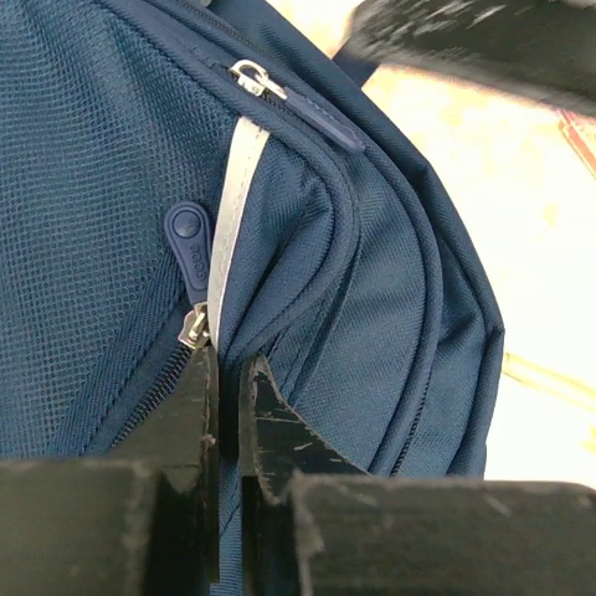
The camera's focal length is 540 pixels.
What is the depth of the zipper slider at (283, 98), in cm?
16.0
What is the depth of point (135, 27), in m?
0.165
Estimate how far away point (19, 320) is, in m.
0.168
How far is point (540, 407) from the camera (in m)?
0.301
